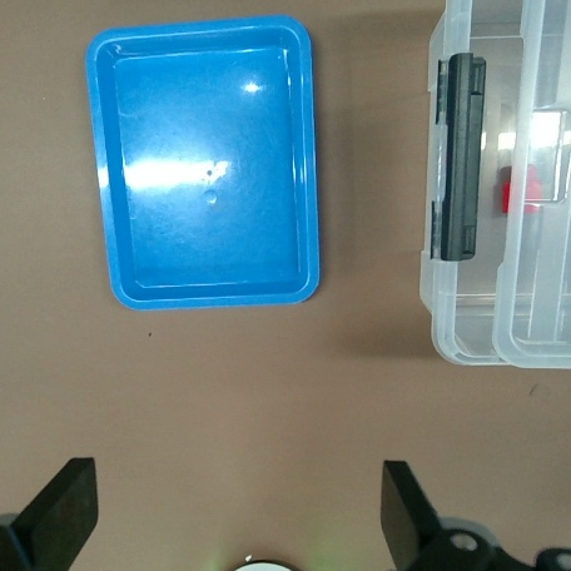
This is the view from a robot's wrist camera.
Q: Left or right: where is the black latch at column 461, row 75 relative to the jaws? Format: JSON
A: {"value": "right"}
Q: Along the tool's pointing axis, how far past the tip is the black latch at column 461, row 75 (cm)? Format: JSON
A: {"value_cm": 27.3}
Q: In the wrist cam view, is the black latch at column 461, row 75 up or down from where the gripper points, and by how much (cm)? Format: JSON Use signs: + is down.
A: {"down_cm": -23.8}
